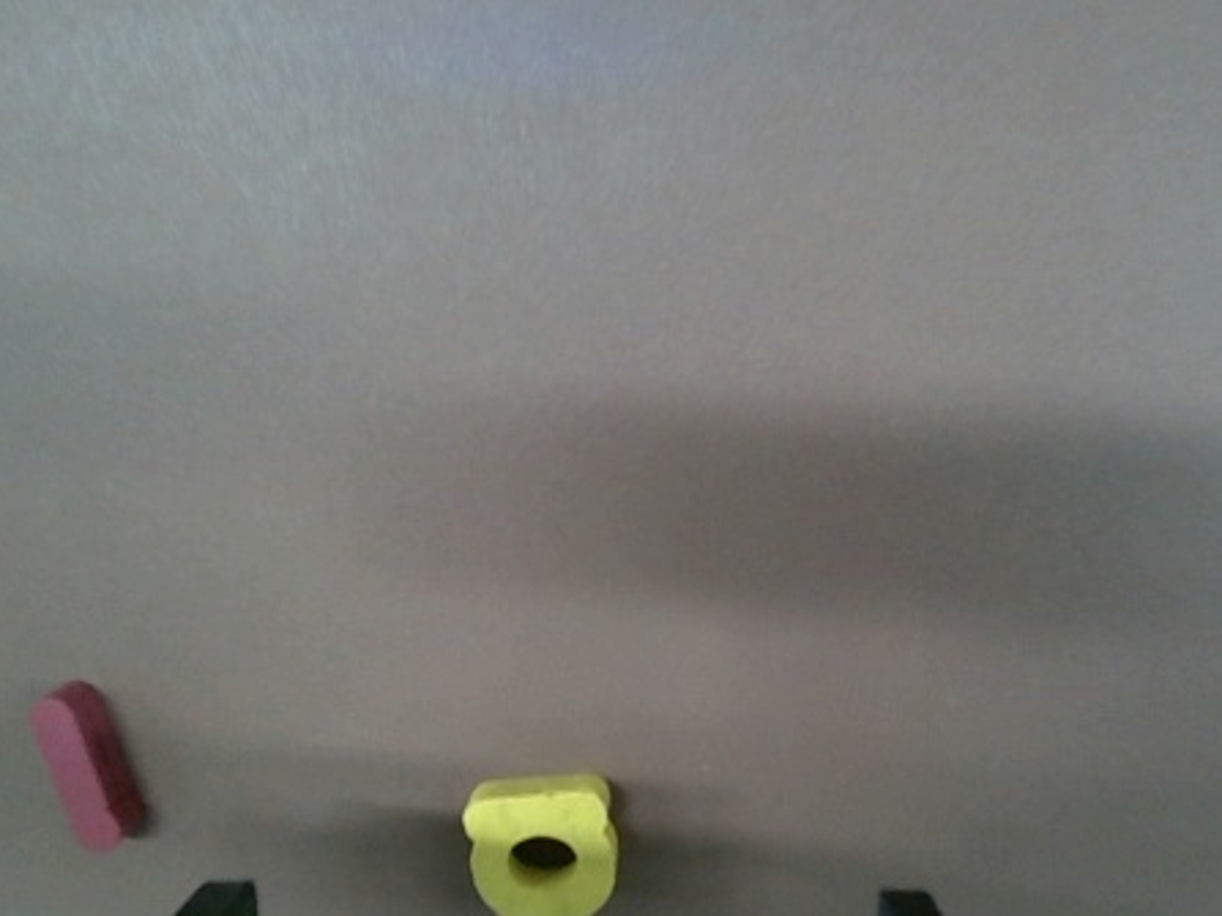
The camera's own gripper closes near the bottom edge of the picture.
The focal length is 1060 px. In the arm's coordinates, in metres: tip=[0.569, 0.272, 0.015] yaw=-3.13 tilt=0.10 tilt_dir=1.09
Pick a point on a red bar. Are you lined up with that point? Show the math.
Red bar: pixel (91, 761)
Going straight down, the gripper lands at: (585, 869)
Offset right in the picture ~ -0.083 m
Offset up in the picture ~ 0.019 m
Picture right, in the arm's axes = (cos(yaw), sin(yaw)) = (cos(-3.13), sin(-3.13)) = (-1.000, -0.012)
Picture up, in the arm's axes = (-sin(yaw), cos(yaw)) = (0.012, -1.000)
Move = offset right * picture right + offset up * picture up = -0.083 * (-1.000, -0.012) + 0.019 * (0.012, -1.000) = (0.083, -0.018) m
Goal = tip + move = (0.569, 0.272) + (0.083, -0.018) = (0.652, 0.254) m
Distance to move = sqrt(0.083**2 + (-0.018)**2) = 0.085 m
Lined up (within 0.02 m)? 0.085 >= 0.02, so no
